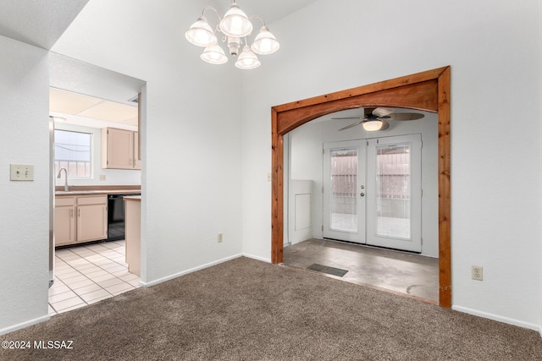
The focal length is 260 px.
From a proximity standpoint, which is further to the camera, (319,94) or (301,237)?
(301,237)

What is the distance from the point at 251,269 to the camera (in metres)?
3.29

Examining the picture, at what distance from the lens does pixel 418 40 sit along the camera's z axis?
2.47m

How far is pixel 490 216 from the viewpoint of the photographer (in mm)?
2127

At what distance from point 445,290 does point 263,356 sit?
1.71 meters

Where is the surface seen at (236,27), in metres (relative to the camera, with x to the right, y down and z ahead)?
(-0.24, -1.08, 1.85)

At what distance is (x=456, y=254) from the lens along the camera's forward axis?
2271 millimetres

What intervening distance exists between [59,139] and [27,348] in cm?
477

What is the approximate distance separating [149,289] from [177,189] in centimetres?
109

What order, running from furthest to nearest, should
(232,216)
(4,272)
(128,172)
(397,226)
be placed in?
(128,172)
(397,226)
(232,216)
(4,272)

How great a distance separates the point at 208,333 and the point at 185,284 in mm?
1019

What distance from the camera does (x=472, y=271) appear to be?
2197 millimetres

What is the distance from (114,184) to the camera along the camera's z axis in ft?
18.9

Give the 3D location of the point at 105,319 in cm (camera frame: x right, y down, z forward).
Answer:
(-132, 112, 209)

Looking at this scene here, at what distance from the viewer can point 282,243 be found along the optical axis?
142 inches

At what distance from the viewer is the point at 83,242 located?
4621mm

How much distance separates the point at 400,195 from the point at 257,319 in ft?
11.3

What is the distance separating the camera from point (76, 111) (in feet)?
14.4

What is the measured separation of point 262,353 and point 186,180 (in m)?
2.08

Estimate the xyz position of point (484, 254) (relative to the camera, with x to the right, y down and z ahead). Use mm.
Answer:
(1749, 609, 2141)

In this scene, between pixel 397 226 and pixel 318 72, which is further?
pixel 397 226

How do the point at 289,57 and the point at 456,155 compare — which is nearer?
the point at 456,155

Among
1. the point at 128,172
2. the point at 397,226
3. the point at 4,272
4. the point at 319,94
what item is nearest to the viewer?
the point at 4,272
